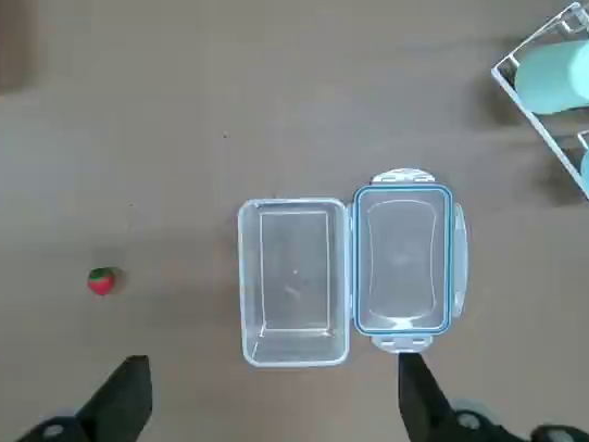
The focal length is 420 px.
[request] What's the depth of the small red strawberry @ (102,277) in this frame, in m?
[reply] 0.547m.
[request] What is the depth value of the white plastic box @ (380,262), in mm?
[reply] 563mm.
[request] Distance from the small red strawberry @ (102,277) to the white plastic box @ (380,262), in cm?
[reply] 36.6cm.
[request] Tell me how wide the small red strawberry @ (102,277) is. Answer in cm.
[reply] 3.3cm.
